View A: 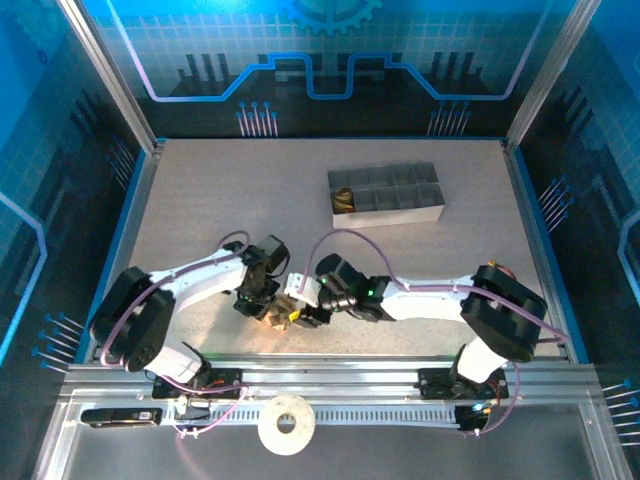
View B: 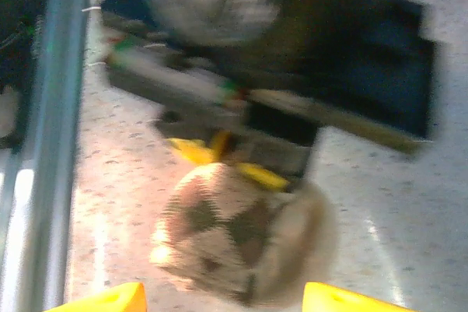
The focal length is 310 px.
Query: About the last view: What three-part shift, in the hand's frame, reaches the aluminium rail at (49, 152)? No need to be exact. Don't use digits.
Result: Eleven centimetres to the left, zero centimetres up, twelve centimetres forward
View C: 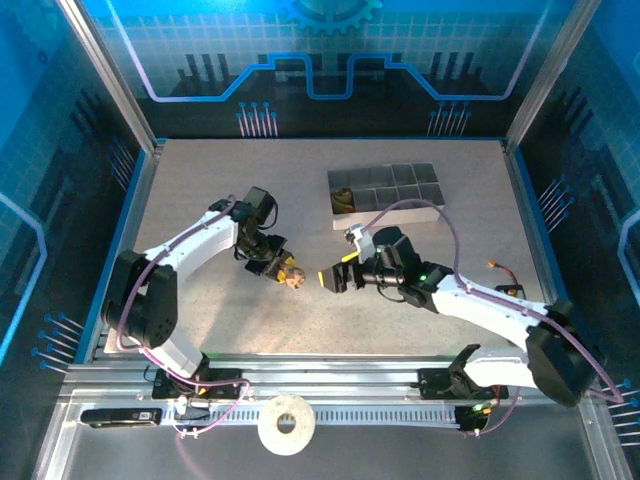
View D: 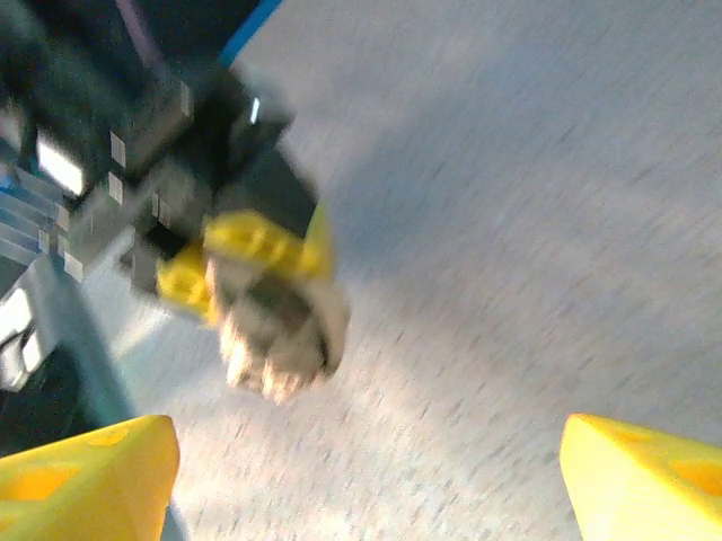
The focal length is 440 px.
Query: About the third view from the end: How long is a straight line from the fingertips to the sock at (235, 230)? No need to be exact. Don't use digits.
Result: Four centimetres
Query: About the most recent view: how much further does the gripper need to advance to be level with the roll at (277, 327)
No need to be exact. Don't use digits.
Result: Seven centimetres
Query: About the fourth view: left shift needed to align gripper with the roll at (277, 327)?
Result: Yes
